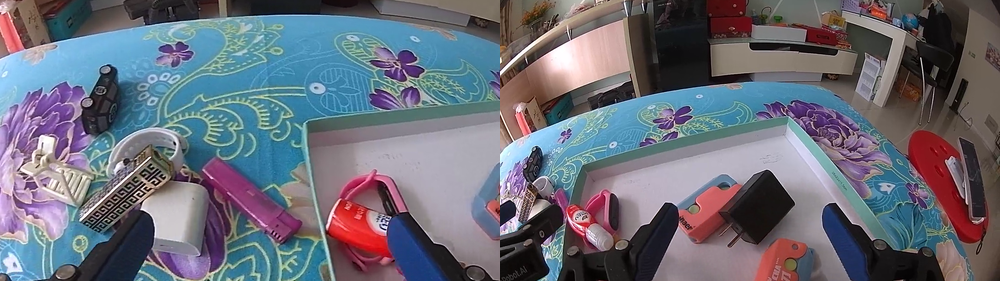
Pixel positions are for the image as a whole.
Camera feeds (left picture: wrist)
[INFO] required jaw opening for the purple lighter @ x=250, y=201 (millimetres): 20
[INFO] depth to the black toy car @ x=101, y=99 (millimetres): 219
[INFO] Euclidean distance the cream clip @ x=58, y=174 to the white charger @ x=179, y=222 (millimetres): 101
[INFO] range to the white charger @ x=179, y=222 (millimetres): 156
